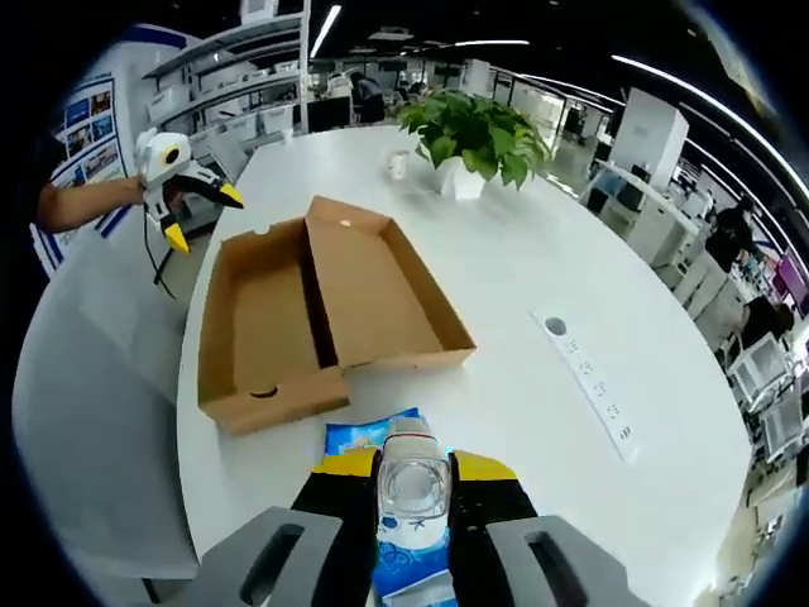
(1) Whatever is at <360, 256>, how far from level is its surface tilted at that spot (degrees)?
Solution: roughly 30 deg
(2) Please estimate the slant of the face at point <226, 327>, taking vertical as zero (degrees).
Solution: roughly 4 deg
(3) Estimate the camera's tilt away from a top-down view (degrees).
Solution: roughly 43 deg
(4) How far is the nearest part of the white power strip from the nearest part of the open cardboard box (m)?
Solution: roughly 0.15 metres
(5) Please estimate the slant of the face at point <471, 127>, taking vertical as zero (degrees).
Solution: roughly 4 deg
